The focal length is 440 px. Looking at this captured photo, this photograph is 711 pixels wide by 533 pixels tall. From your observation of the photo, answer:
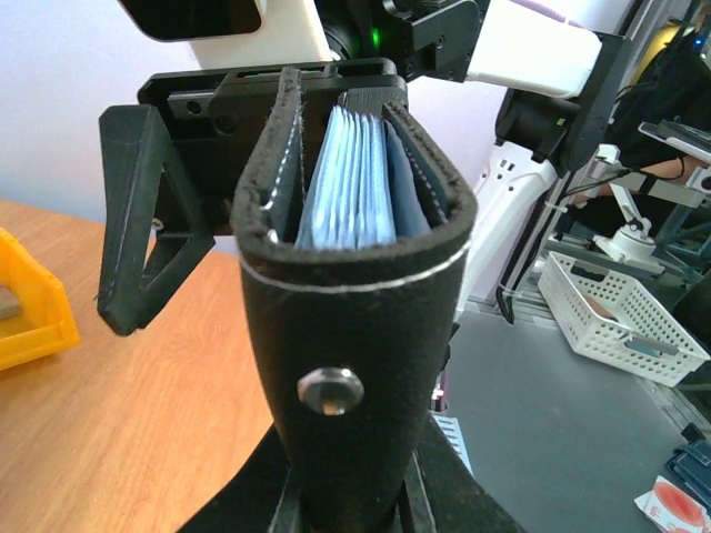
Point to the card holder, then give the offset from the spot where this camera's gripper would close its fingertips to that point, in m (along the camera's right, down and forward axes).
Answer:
[356,333], offset (0.000, -0.027, -0.052)

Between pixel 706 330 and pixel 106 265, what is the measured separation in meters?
1.361

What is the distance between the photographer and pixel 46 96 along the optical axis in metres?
0.664

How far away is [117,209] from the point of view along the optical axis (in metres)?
0.136

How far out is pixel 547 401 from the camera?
2.068 feet

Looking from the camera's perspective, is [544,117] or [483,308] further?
[483,308]

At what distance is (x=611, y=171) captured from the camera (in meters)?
0.712

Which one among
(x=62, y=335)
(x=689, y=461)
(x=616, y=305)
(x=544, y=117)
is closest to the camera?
(x=544, y=117)

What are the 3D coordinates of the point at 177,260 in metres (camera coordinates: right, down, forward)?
(-0.067, -0.001, 0.167)

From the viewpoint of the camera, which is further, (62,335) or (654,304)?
(654,304)

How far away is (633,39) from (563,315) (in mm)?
472

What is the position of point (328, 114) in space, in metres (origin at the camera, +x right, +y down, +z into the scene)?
(-0.008, -0.052, 0.152)

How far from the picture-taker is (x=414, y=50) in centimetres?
23.0

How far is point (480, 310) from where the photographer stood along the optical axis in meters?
0.815

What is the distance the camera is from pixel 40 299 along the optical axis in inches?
18.66

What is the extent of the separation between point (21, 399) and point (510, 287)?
744mm

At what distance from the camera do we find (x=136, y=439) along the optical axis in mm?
413
